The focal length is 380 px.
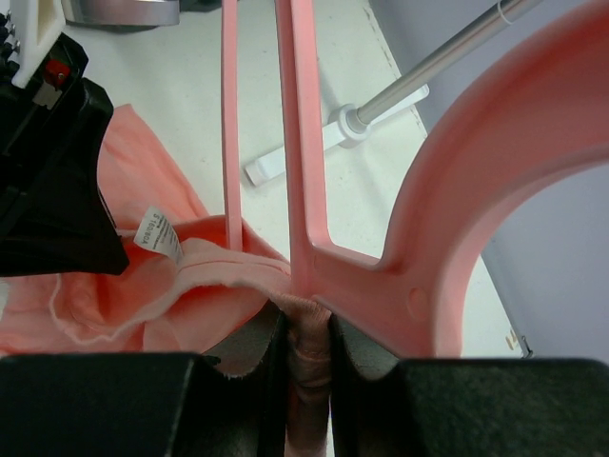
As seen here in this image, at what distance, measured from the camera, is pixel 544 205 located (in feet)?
1.95

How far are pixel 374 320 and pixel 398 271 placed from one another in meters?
0.02

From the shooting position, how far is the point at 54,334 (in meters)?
0.30

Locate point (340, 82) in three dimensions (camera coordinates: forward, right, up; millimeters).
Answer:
(556, 42, 227)

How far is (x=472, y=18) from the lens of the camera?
54.5 centimetres

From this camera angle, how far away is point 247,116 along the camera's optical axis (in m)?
0.47

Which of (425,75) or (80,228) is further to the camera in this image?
(425,75)

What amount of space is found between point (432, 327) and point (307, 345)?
3.8cm

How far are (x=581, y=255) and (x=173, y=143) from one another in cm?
62.1

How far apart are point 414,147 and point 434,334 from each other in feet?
1.91

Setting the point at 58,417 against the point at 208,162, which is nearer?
the point at 58,417

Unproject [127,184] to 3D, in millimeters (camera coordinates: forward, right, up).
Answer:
(354, -176, 48)

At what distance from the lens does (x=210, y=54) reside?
17.83 inches

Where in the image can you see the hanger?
(300, 142)

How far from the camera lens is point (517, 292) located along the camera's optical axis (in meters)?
0.70

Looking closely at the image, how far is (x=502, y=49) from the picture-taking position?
539 mm

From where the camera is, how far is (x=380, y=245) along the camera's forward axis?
0.56m
